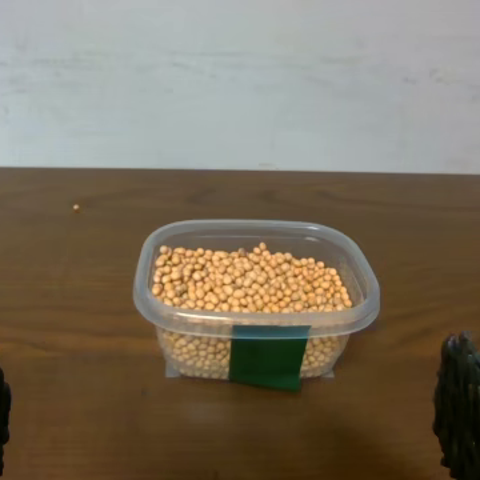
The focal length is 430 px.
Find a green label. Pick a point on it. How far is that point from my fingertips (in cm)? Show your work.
Where the fingertips would meet: at (210, 396), depth ≈ 9.5 cm
Green label: at (267, 347), depth ≈ 26.2 cm
Ahead = object depth − fingertip depth = 26.2 − 9.5 = 16.7 cm
Right of the fingertips ≈ 3.4 cm
Down from the fingertips ≈ 3.2 cm
Distance = √(ahead² + right² + down²) = √(16.7² + 3.4² + 3.2²) = 17.3 cm
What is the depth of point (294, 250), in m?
0.338
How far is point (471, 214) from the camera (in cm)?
52.3
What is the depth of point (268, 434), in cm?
26.7
